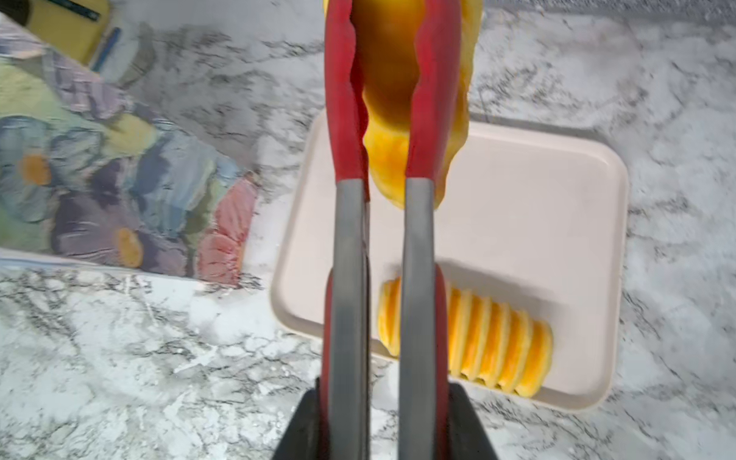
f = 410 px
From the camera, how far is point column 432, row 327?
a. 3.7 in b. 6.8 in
a
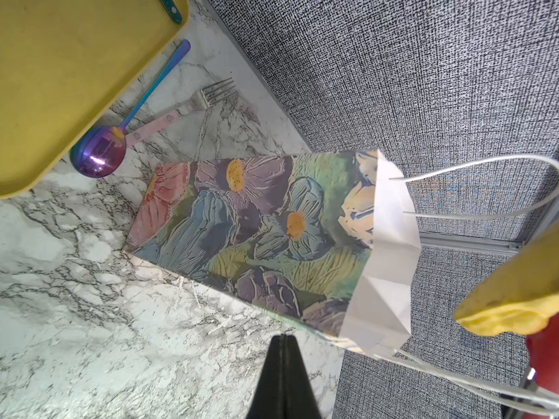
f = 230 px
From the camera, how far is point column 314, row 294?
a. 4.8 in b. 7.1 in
a
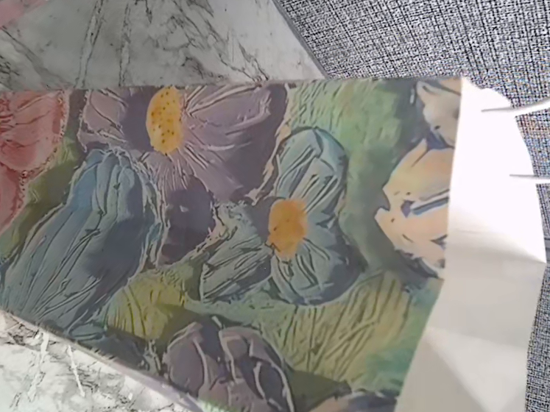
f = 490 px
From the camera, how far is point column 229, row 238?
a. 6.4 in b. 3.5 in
a
